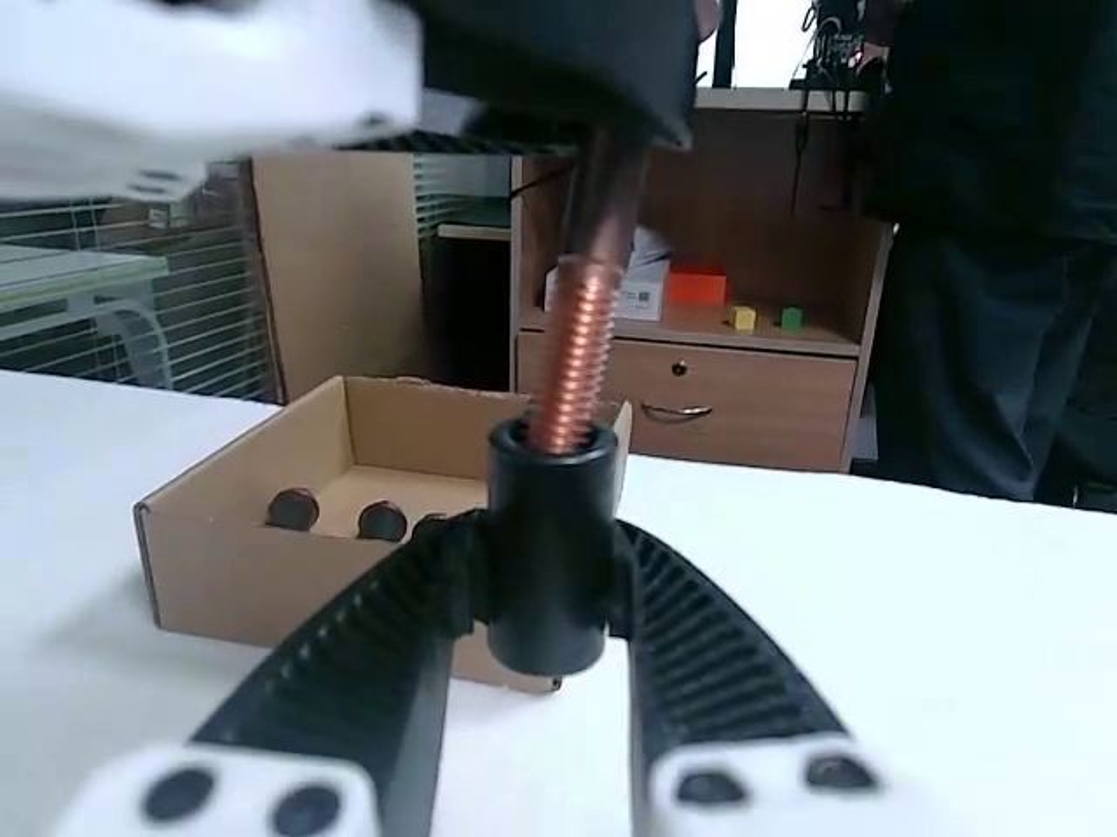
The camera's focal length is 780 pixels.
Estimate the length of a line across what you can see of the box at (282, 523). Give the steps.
Real size ~ 17.9 cm
Edge pixels: (154, 607), (481, 394)
Apparent size = sqrt((481 - 154)**2 + (607 - 394)**2) = 390 px
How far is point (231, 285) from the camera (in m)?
1.17
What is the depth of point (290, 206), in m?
1.20
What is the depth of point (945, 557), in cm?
36.4
